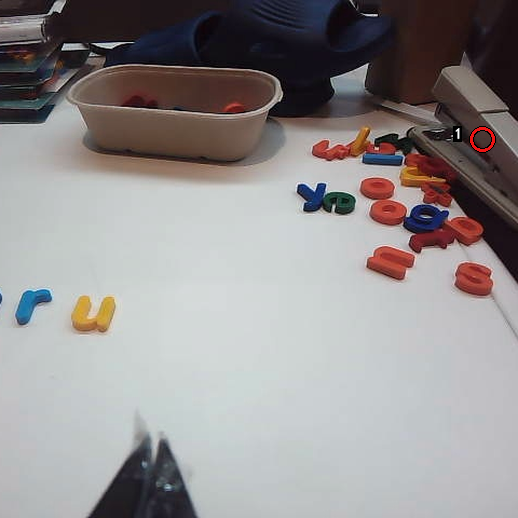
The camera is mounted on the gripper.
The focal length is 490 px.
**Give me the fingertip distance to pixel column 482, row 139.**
37.0 cm

